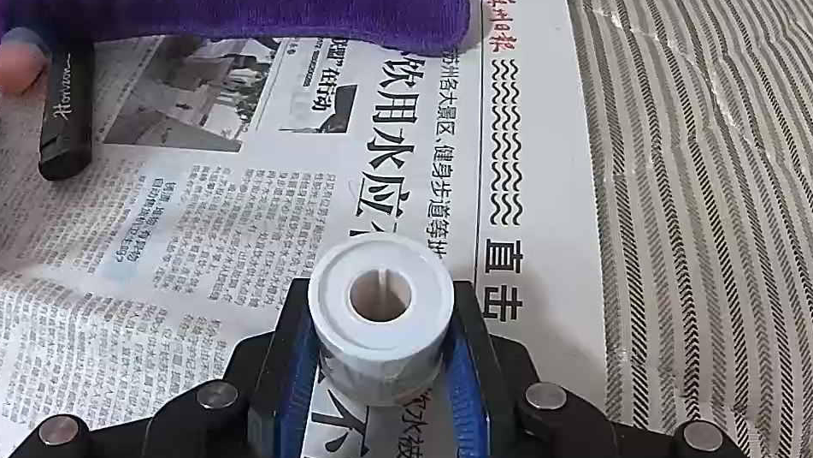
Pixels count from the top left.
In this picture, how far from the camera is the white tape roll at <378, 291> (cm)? 10.8 centimeters.
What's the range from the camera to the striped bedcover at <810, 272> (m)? 0.127 meters.
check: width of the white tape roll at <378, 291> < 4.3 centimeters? Yes.
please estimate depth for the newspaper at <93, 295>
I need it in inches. 5.5 inches.
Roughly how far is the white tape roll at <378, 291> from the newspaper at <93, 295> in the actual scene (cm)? 9.3 centimeters.
